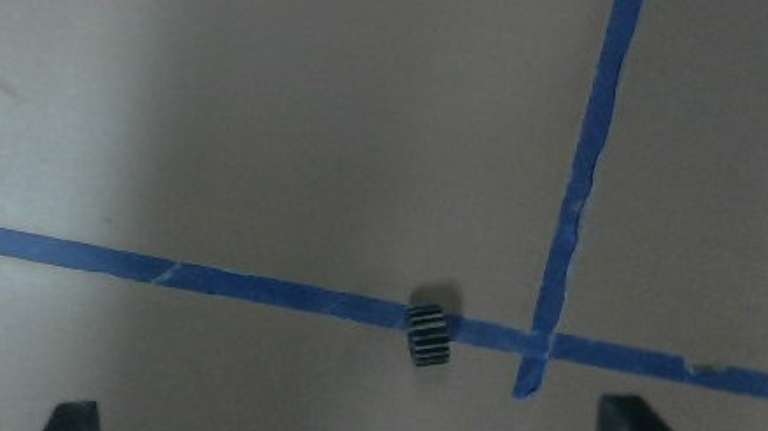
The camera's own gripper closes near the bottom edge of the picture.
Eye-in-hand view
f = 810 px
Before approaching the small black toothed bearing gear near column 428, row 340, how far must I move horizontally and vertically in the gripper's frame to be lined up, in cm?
4.1 centimeters to the right / 3.7 centimeters down.
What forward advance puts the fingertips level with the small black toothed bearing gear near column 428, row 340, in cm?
Approximately 13.3 centimeters.
